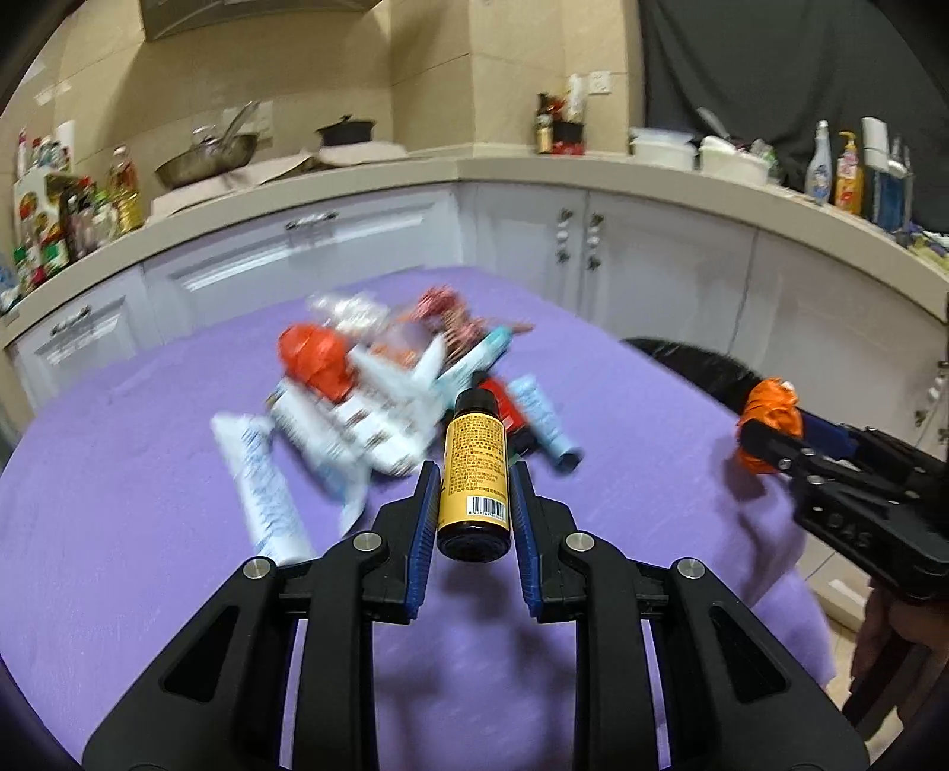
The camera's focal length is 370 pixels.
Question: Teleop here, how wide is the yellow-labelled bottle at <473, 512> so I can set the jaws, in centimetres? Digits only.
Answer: 2.1

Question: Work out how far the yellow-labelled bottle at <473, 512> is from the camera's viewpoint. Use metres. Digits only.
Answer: 0.103

